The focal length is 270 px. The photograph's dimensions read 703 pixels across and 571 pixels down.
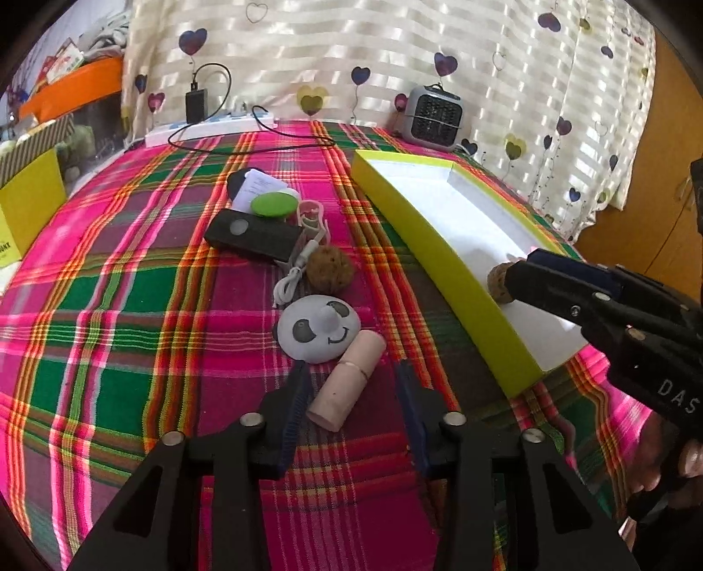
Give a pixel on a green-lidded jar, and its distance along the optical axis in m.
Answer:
(273, 203), 0.174 m

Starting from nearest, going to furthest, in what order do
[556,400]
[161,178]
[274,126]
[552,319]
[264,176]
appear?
[556,400] → [552,319] → [264,176] → [161,178] → [274,126]

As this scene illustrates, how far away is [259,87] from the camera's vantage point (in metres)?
0.402

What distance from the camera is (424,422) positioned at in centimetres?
7.8

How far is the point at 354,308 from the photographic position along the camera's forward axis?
162 millimetres

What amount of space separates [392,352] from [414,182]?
0.245 m

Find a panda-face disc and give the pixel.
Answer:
[319,328]

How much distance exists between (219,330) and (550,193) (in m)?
0.988

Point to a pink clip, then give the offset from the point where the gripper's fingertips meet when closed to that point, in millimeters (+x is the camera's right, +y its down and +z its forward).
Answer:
[311,218], offset (-30, -96, 69)

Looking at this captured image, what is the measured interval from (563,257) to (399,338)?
107mm

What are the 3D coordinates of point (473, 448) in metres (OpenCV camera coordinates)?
(0.034, 0.042, 0.062)

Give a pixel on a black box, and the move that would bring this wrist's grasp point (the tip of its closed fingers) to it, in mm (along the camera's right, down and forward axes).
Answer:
(249, 235), offset (-64, -75, 29)

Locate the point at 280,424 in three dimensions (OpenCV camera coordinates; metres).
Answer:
(-0.022, 0.039, 0.076)

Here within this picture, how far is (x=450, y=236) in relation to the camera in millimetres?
236

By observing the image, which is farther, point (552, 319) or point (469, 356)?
point (552, 319)

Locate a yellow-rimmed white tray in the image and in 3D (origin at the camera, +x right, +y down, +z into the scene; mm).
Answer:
[444, 258], at (62, -26, 169)

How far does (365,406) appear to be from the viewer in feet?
0.398

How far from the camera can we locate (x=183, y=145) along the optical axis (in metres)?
0.340

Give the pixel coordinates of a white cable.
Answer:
(291, 277)

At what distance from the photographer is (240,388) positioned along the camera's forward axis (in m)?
0.116

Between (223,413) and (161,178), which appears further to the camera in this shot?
(161,178)

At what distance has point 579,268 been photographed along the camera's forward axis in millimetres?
107

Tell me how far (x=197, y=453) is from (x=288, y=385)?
0.044 meters
